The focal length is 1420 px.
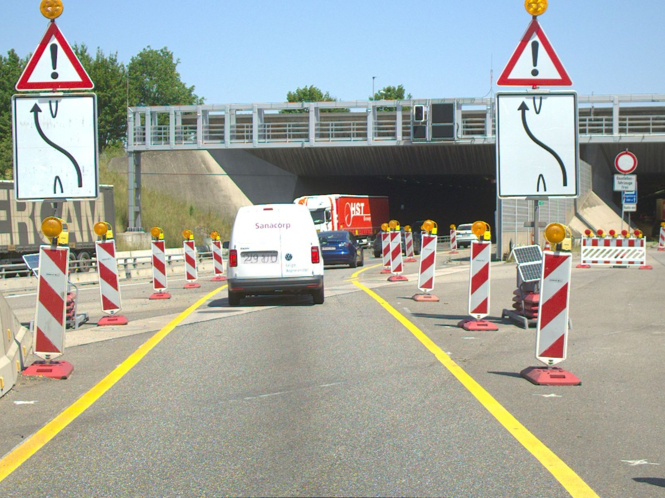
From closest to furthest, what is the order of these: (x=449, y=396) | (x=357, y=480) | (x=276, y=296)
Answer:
(x=357, y=480), (x=449, y=396), (x=276, y=296)

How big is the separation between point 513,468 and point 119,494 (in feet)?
8.42

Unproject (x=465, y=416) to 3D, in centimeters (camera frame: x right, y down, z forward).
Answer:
(108, 136, 1160)

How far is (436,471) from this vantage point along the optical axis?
902 cm

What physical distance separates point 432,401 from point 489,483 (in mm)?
3912

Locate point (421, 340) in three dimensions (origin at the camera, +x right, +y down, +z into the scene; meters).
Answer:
(1.15, 1.19, 18.56)

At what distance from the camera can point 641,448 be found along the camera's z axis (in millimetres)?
10055

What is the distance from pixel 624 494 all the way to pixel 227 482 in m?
2.33

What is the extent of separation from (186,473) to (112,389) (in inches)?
174

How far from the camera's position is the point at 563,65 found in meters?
21.5

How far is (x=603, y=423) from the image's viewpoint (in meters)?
11.3

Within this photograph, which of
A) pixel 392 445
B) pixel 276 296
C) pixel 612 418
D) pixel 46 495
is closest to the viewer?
pixel 46 495

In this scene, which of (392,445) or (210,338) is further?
(210,338)

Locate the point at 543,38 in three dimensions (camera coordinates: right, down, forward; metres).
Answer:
(3.19, -3.17, 21.51)

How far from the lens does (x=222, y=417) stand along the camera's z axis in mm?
11357

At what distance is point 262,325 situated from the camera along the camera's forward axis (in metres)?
21.0

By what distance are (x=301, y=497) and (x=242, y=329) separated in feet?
39.8

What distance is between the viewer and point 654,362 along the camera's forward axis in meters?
16.3

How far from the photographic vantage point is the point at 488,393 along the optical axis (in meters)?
13.2

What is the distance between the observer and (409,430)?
1078 centimetres

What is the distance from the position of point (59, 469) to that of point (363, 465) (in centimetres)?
195

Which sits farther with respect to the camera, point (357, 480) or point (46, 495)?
point (357, 480)

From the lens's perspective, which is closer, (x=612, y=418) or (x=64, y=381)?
(x=612, y=418)
